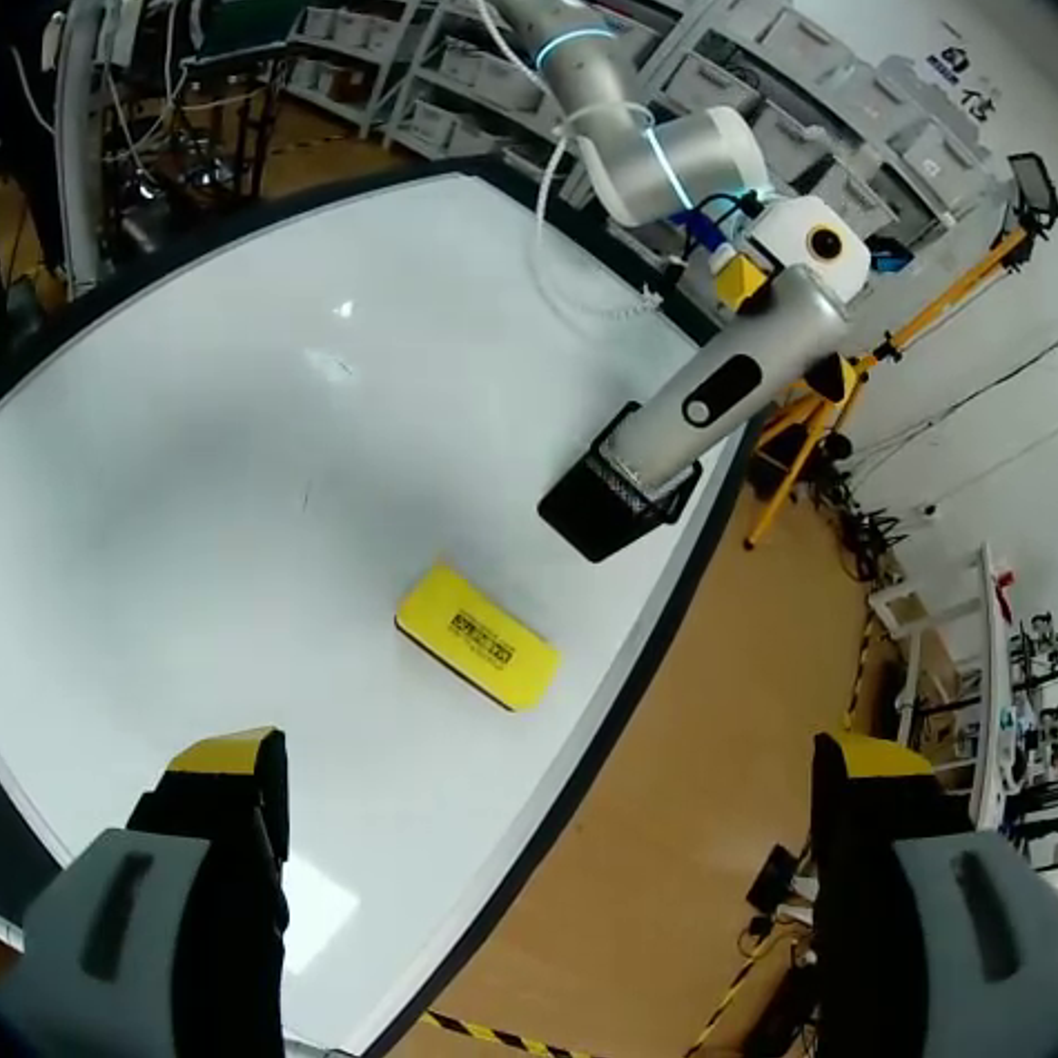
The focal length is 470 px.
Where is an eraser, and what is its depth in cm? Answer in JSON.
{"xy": [475, 640], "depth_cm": 29.6}
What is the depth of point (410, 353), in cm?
39.4
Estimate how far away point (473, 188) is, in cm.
55.9
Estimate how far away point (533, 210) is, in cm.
59.3
